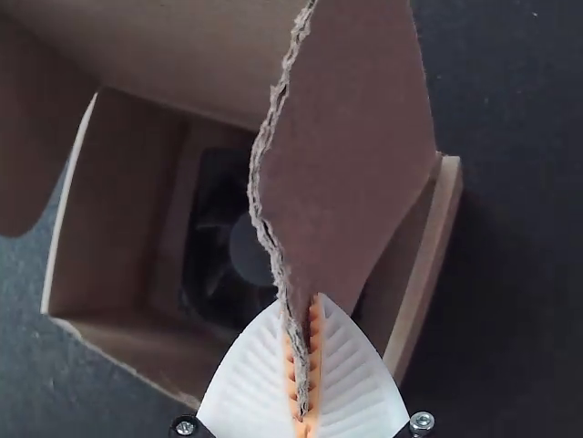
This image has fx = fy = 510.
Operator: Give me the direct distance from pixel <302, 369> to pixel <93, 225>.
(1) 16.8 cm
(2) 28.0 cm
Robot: (1) 16.8 cm
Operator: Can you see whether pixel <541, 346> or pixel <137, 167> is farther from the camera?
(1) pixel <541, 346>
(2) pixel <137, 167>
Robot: (2) pixel <137, 167>
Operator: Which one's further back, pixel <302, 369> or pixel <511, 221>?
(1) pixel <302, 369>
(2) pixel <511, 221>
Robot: (2) pixel <511, 221>
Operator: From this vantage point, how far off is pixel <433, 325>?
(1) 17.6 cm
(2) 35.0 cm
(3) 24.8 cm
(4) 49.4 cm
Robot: (3) 24.8 cm
